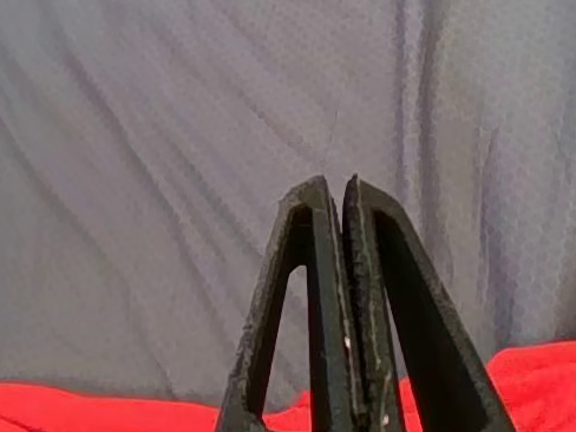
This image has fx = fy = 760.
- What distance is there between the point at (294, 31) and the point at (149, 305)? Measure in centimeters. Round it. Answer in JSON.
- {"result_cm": 22}
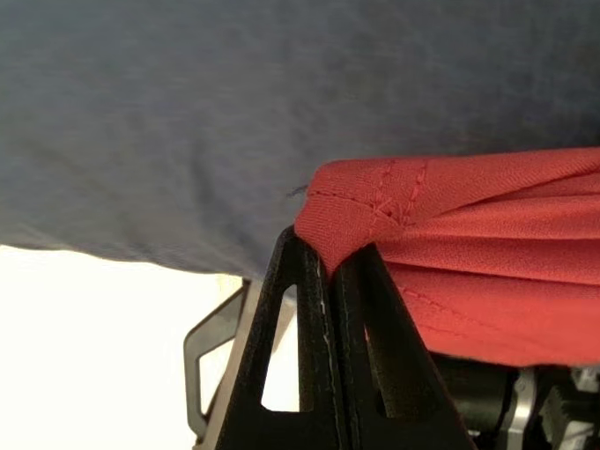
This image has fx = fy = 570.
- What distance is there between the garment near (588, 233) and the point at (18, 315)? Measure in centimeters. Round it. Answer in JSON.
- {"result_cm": 94}
